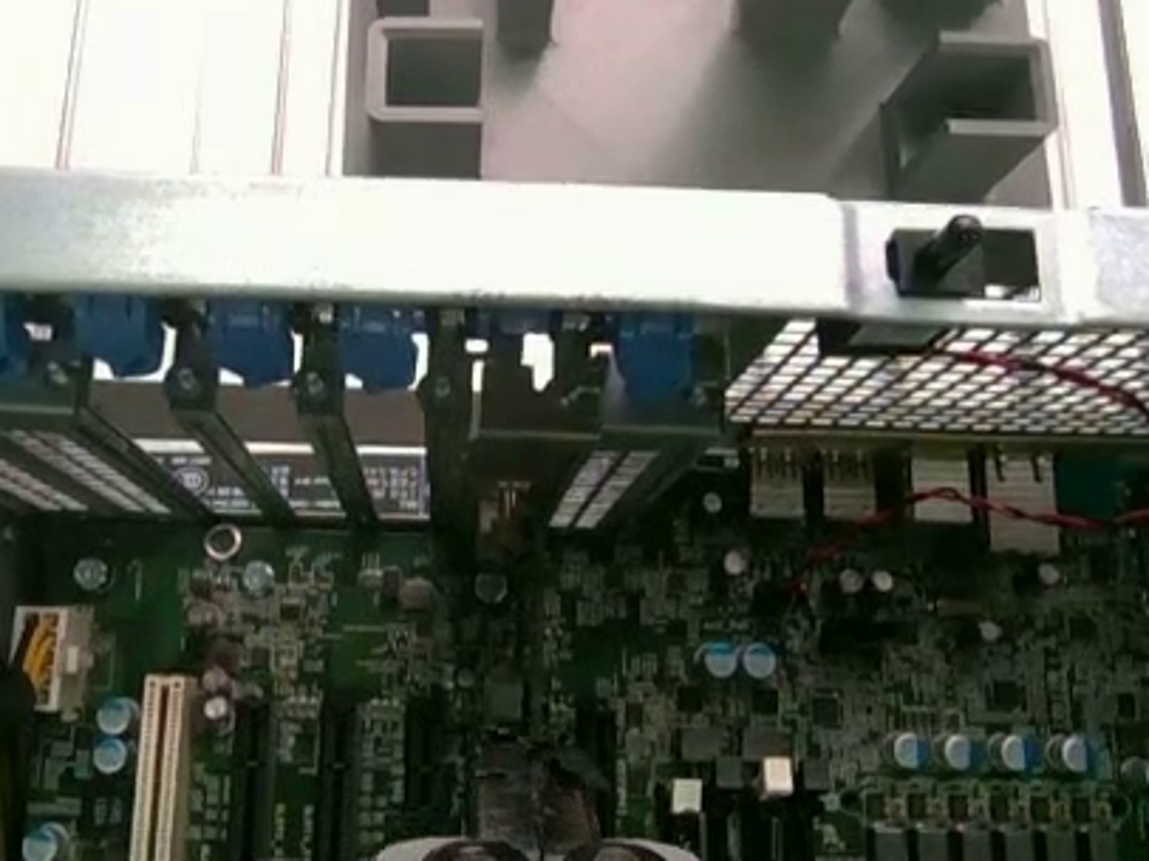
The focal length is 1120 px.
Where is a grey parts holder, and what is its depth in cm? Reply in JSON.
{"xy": [969, 114], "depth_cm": 31.0}
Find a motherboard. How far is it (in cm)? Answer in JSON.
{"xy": [957, 709], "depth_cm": 27.5}
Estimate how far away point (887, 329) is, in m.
0.147
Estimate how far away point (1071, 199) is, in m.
0.334
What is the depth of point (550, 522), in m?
0.264
